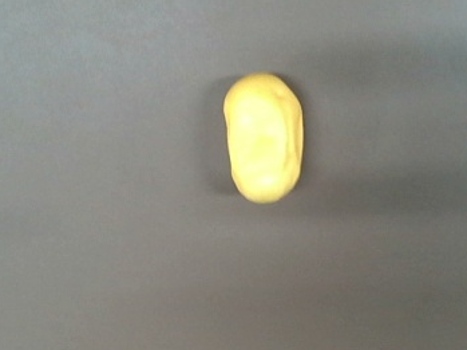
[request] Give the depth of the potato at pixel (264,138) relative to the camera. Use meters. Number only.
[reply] 0.343
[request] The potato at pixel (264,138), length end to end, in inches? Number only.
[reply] 3.4
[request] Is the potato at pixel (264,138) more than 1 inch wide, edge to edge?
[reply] Yes
